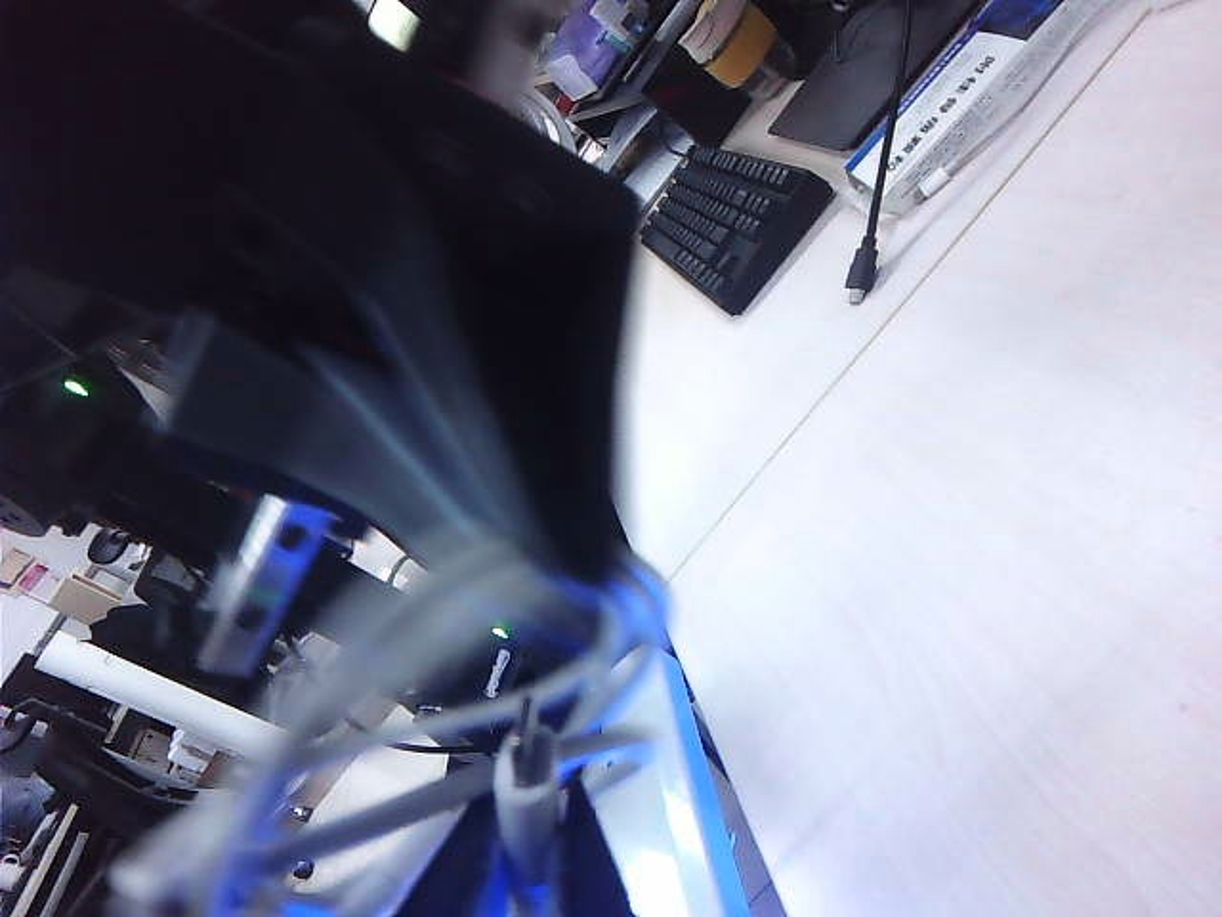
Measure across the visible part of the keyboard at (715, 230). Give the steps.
Real span ≈ 13.8 cm
Edge pixels: (681, 275), (770, 163)
Span in pixels = √((770 − 681)² + (275 − 163)²) = 143 px
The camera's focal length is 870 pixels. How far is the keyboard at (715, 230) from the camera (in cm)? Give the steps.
Distance = focal length × real span / span in pixels = 870 × 13.8 / 143 = 84.0 cm
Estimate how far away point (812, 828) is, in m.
0.401
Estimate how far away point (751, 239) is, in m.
0.769
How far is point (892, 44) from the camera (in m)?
0.809
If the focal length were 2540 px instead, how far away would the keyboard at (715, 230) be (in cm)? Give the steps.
Distance = focal length × real span / span in pixels = 2540 × 13.8 / 143 = 245.1 cm
